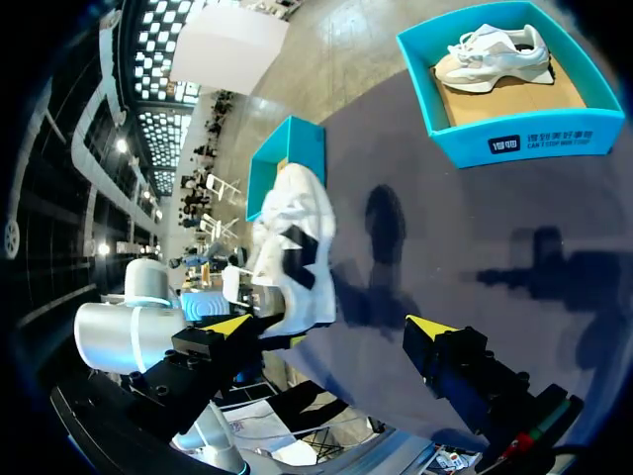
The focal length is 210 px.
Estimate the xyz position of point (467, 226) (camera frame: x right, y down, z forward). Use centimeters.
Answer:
(25.2, -3.2, 32.4)

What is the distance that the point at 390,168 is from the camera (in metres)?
0.460

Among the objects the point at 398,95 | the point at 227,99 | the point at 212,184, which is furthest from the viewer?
the point at 227,99

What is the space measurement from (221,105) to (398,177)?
26.062ft

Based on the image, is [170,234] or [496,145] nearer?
[496,145]

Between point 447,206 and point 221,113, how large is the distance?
319.04 inches

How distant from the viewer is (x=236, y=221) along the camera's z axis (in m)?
4.078

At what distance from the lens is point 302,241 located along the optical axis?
0.978 ft

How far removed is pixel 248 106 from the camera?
4.533m

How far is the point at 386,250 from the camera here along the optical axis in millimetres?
468

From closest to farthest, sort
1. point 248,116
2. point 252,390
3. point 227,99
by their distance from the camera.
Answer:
point 252,390
point 248,116
point 227,99

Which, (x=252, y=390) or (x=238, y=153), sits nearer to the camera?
(x=252, y=390)

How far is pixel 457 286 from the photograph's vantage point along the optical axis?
0.335 m

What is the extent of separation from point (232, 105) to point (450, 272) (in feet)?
26.493

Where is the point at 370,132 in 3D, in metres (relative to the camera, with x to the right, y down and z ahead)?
(0.109, -0.305, 0.505)

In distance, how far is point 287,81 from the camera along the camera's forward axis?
286.4cm

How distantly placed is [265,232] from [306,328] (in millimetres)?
166

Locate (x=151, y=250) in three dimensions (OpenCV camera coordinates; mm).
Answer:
(-6122, 253, 5182)

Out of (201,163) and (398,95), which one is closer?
(398,95)

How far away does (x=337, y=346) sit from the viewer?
584mm

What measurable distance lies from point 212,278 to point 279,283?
4290 mm

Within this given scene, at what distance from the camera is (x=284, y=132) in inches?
26.06

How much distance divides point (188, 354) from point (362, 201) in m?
0.512
